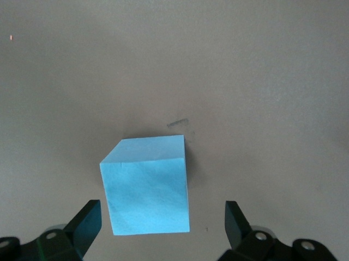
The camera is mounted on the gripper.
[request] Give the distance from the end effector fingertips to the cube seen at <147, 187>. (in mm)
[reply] 33 millimeters.
